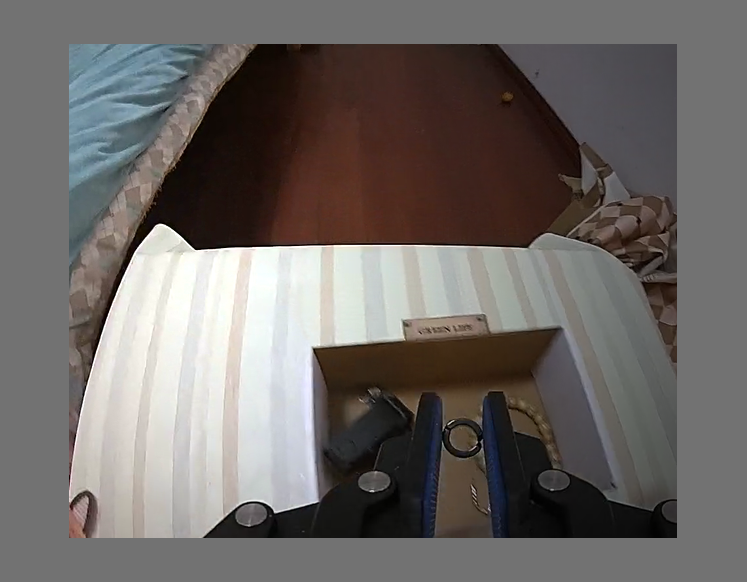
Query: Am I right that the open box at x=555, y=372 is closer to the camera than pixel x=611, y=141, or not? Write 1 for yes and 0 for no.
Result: 1
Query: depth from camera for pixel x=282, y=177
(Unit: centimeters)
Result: 120.6
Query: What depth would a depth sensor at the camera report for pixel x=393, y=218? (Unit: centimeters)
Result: 109.1
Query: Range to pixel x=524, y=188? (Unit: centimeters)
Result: 118.6
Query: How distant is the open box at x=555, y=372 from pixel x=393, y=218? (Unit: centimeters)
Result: 86.4
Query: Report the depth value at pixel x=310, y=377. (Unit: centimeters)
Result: 24.1
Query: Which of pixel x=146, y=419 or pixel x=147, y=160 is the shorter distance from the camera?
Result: pixel x=146, y=419
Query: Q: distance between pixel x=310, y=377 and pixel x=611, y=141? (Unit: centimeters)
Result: 120.6
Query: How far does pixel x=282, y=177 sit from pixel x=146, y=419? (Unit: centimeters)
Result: 102.2
